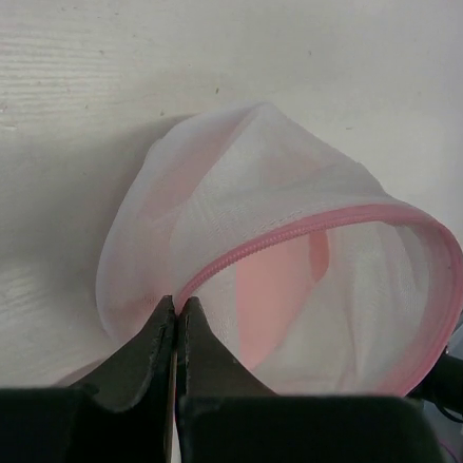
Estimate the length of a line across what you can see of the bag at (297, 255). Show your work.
Actual size ≈ 17.1 cm
Edge pixels: (124, 199), (460, 308)
Size in pixels = √((460 - 124)² + (308 - 199)²) = 353 px
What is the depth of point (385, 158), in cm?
41.0
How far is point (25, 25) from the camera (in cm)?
17.3
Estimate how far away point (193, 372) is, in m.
0.08
